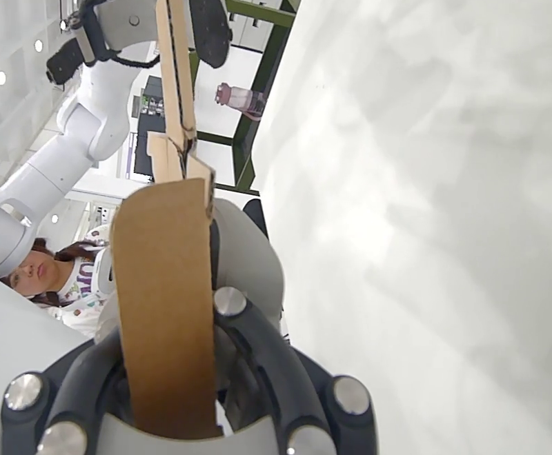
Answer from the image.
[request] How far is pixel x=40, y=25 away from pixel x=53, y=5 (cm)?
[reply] 55.2 centimetres.
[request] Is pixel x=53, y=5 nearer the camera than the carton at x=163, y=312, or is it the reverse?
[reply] The carton at x=163, y=312.
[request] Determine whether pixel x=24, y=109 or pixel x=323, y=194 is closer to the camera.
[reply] Pixel x=323, y=194.
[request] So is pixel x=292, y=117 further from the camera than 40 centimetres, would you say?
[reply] Yes.
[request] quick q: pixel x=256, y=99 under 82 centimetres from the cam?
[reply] No.
